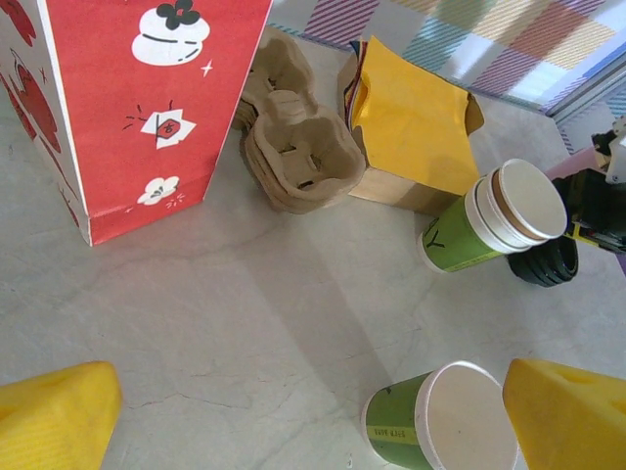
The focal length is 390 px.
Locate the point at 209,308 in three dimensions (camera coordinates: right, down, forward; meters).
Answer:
(-0.087, 0.065, 0.343)

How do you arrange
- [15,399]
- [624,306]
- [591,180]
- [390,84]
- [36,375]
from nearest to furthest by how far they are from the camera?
[15,399]
[36,375]
[591,180]
[390,84]
[624,306]

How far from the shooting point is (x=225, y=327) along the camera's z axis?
1.122 ft

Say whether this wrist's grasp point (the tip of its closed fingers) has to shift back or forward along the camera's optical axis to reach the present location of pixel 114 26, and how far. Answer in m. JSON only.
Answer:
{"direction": "forward", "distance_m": 0.074}

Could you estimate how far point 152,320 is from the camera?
0.319 m

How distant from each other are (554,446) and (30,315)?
1.090 ft

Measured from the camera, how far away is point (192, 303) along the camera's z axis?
33.9 centimetres

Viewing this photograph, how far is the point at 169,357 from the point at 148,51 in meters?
0.230

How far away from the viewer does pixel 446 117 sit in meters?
0.558

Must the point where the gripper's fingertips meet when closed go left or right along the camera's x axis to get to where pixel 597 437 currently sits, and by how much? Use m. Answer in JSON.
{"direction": "right", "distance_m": 0.049}

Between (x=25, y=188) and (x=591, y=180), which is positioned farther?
(x=591, y=180)

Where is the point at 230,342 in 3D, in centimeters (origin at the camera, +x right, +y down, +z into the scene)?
(-6.8, 9.3, 33.8)

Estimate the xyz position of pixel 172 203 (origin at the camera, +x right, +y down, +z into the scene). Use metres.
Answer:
(-0.121, -0.030, 0.345)

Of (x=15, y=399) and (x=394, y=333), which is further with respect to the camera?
(x=394, y=333)

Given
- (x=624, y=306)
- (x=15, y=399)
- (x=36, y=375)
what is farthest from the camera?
(x=624, y=306)

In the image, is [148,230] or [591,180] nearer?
[148,230]

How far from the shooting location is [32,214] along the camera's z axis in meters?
0.314

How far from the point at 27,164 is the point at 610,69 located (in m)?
0.957

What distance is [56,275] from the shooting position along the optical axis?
0.303m

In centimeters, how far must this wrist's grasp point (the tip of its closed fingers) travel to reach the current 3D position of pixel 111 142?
20.1

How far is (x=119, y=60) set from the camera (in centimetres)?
18.4

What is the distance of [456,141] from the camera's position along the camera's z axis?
551mm

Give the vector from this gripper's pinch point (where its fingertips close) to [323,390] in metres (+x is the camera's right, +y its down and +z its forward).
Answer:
(0.014, 0.107, 0.262)

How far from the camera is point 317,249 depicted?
16.42 inches

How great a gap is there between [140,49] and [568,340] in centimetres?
60.8

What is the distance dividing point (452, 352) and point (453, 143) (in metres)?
0.290

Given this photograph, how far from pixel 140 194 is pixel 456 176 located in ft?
1.301
